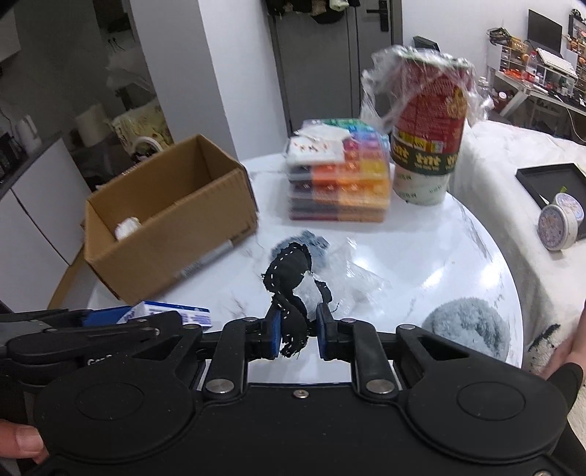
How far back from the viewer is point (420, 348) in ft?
0.242

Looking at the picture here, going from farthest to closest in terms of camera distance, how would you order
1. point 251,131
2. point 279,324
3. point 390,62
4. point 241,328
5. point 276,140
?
point 276,140 → point 251,131 → point 390,62 → point 279,324 → point 241,328

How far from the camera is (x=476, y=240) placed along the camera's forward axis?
307 millimetres

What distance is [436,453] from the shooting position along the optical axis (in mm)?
34

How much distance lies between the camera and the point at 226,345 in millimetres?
77

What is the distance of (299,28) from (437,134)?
1.533 m

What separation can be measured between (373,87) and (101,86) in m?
2.155

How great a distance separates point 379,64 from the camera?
278 millimetres

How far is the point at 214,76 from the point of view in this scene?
2.421ft

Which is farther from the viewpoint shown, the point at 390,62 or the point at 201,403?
the point at 390,62

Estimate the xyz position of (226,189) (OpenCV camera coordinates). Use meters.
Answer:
(-0.080, -0.057, 0.284)

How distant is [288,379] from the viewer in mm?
227

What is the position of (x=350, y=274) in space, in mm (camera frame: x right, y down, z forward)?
(52, 34, 284)

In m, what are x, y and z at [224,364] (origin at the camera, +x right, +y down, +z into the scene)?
(-0.021, 0.033, 0.066)

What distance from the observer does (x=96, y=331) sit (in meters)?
0.106

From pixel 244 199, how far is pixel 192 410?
0.274m

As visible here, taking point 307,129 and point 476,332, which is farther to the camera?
point 307,129

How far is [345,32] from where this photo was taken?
1260mm

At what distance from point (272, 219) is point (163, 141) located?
0.839 metres

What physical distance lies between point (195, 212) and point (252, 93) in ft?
3.481

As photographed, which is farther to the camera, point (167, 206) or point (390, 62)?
point (167, 206)

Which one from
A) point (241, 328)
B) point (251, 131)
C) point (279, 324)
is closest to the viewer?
point (241, 328)

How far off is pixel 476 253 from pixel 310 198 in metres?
0.224
